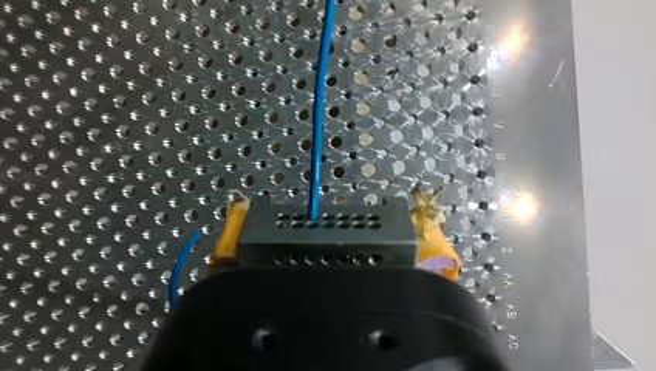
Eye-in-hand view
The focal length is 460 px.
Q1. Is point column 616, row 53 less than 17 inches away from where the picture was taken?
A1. Yes.

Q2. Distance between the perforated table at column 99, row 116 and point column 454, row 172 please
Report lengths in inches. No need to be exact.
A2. It's about 10 inches.

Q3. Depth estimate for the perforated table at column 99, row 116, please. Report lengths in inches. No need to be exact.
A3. I'd estimate 13 inches.

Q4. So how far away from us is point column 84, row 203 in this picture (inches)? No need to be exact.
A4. I'd estimate 13 inches.

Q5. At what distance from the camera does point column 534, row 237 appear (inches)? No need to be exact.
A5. Maybe 12 inches.

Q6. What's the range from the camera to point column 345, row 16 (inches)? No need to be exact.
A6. 12 inches from the camera.

